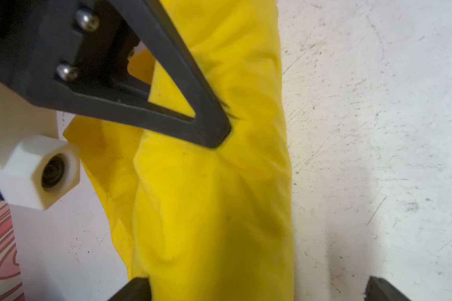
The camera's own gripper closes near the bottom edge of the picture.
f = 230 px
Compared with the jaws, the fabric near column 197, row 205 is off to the left.
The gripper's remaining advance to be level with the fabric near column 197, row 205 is 0.017 metres.
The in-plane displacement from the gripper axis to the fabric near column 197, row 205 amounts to 0.025 metres left and 0.028 metres up.
